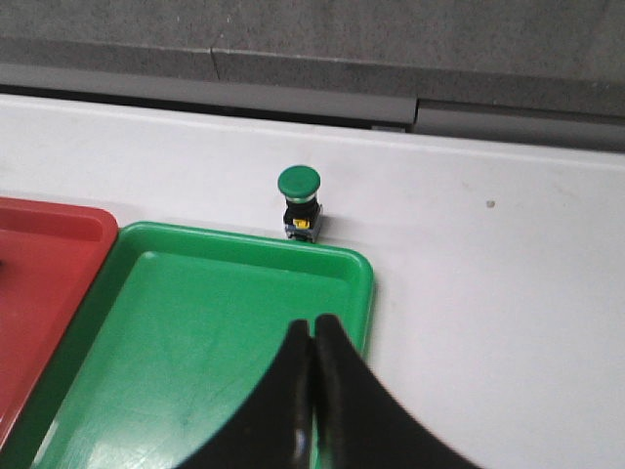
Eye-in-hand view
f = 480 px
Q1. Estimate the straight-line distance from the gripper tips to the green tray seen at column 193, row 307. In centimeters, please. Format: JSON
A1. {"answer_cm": 34.0}

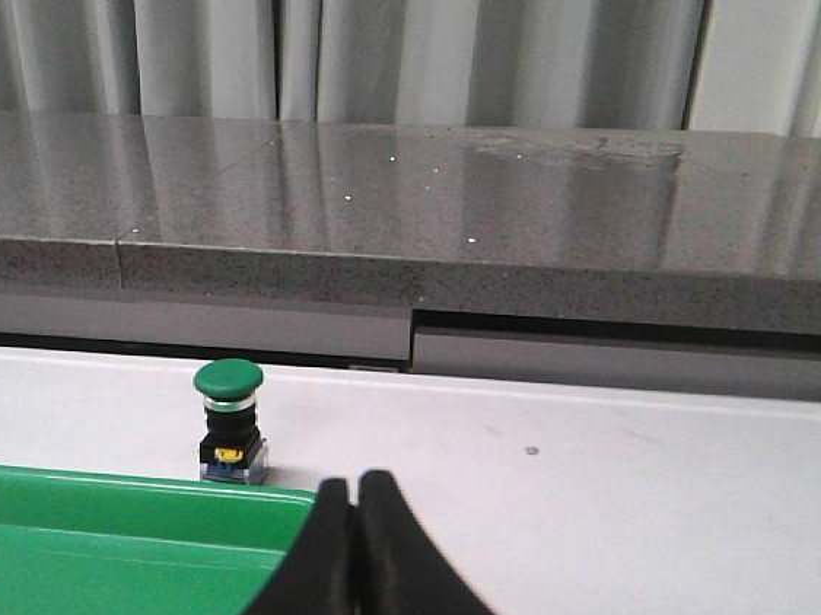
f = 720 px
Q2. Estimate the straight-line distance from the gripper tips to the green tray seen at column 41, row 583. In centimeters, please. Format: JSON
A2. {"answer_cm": 29.9}

